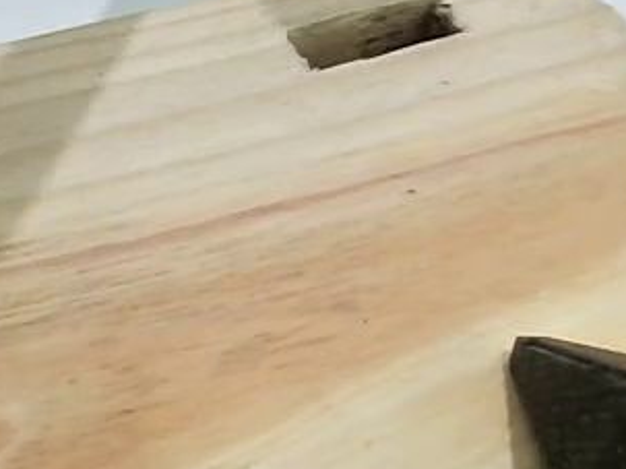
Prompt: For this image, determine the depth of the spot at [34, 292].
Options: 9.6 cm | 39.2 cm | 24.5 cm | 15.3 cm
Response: 9.6 cm

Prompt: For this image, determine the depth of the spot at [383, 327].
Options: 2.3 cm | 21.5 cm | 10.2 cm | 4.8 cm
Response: 10.2 cm

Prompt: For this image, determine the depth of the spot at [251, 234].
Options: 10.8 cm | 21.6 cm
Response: 10.8 cm

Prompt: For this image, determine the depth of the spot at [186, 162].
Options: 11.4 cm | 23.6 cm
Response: 11.4 cm

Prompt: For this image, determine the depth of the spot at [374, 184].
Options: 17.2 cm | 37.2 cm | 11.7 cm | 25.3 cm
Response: 11.7 cm

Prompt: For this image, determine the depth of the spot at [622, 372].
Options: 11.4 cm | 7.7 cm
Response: 7.7 cm

